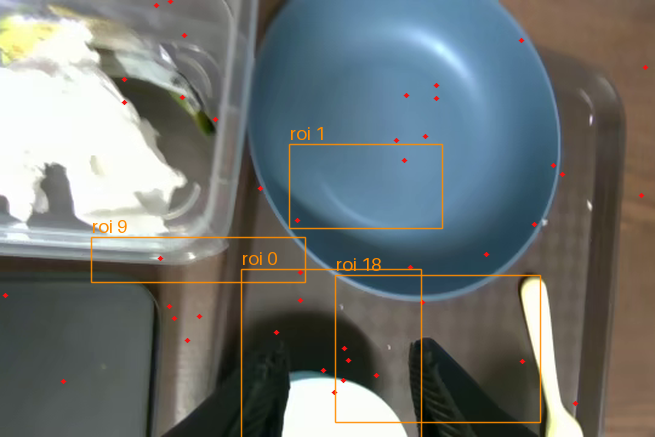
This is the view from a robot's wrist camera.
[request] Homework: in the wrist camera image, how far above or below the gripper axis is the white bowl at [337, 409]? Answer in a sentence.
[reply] In the tool frame, the up-or-down offset from the tool line to the white bowl at [337, 409] is 4.7 in down.
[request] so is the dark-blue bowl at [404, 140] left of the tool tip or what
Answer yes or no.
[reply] no
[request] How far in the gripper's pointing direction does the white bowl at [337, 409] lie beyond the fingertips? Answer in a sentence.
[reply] Measured along the approach axis, the fingertips are short of the white bowl at [337, 409] by 3.1 in.
